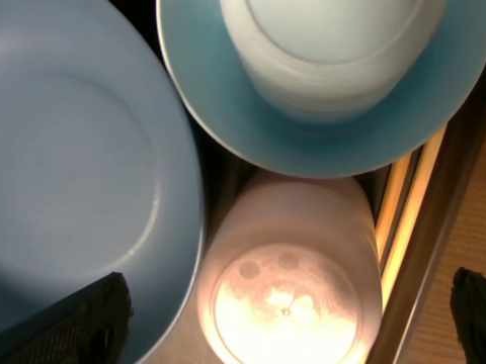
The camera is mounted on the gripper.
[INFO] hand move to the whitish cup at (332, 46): 1 centimetre right / 7 centimetres up / 2 centimetres forward
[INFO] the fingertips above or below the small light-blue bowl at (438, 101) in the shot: below
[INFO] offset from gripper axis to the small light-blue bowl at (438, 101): 6 centimetres right / 5 centimetres up
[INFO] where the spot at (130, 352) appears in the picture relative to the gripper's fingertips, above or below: below
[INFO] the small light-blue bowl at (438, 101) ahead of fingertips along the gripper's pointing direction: 5 centimetres
